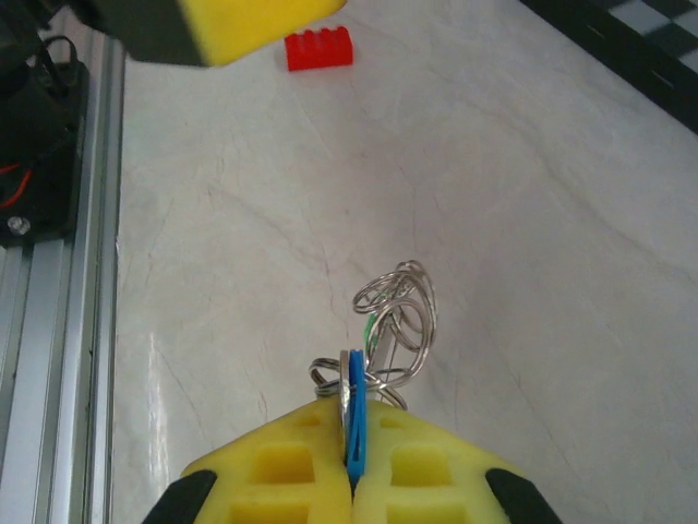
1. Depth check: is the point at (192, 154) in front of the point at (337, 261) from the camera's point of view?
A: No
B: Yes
A
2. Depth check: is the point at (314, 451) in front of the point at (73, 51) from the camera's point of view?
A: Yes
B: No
A
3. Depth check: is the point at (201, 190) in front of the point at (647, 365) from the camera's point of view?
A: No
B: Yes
A
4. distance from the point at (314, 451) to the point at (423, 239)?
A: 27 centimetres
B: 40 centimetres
A
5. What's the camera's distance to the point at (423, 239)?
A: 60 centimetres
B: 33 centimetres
B
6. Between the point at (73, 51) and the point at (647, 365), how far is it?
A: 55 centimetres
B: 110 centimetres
A
